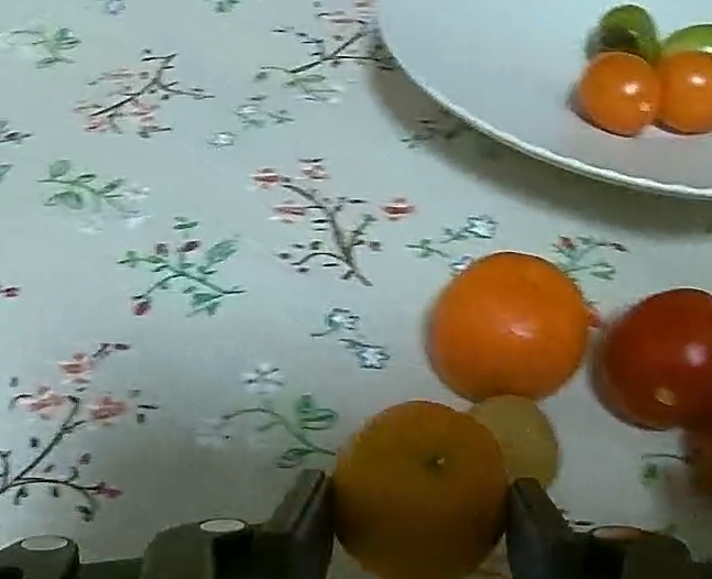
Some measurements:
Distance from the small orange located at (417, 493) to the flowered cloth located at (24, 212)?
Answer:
Approximately 0.199 m.
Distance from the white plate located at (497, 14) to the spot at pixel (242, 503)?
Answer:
Approximately 0.232 m.
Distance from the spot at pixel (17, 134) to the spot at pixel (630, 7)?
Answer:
Approximately 0.259 m.
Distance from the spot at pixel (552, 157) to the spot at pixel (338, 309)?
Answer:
Approximately 0.078 m.
